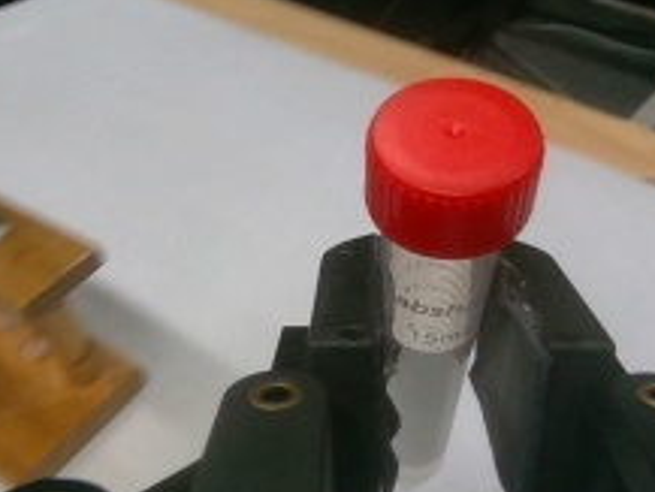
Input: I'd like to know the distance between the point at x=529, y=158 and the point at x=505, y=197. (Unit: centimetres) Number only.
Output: 0.5
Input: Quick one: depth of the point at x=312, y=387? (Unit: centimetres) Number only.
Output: 6.9
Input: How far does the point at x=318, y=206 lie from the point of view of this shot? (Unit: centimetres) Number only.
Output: 39.5
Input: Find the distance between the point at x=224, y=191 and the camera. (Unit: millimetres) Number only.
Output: 407
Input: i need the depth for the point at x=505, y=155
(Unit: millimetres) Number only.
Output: 65
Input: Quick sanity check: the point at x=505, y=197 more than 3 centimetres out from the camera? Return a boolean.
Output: True
